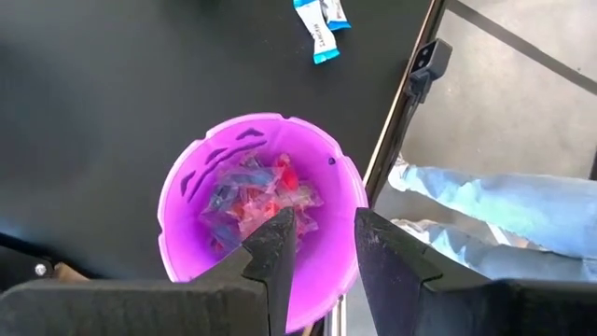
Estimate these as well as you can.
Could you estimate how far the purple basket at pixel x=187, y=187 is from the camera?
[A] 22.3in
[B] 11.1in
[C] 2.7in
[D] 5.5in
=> [B] 11.1in
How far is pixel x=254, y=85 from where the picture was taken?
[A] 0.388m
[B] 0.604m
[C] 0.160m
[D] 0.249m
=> [A] 0.388m
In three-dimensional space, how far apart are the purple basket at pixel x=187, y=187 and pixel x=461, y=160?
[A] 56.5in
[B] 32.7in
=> [A] 56.5in
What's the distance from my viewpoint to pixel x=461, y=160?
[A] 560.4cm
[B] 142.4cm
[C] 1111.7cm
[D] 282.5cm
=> [B] 142.4cm
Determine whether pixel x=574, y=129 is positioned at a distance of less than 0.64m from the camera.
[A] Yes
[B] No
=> [B] No
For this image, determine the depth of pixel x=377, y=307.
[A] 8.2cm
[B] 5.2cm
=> [A] 8.2cm
